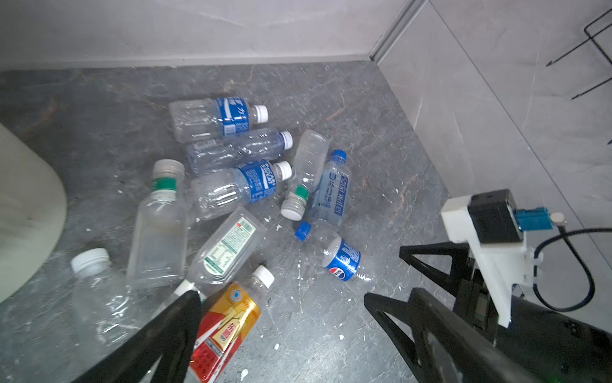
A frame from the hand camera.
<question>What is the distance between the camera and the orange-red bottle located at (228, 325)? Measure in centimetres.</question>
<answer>26.4 centimetres</answer>
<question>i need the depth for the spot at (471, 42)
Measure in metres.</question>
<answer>0.525 metres</answer>
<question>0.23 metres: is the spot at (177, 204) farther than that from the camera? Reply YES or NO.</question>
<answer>YES</answer>
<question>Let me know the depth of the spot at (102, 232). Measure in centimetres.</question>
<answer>29.5 centimetres</answer>
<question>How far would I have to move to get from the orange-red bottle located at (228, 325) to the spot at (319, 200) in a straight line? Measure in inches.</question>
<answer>8.5 inches</answer>
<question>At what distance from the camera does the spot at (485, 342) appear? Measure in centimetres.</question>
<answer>6.4 centimetres</answer>
